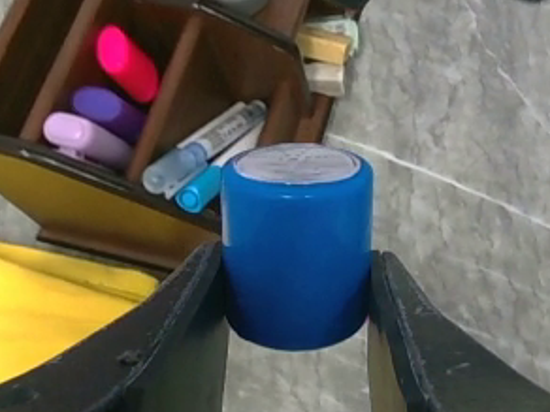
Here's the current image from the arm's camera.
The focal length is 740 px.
| more distant of the point at <14, 196> / the point at <383, 269> | The point at <14, 196> |
| nearer of the point at <533, 0> and the point at <407, 219> | The point at <533, 0> |
| direct distance the point at <533, 0>–the point at <14, 196> | 12.4 in |
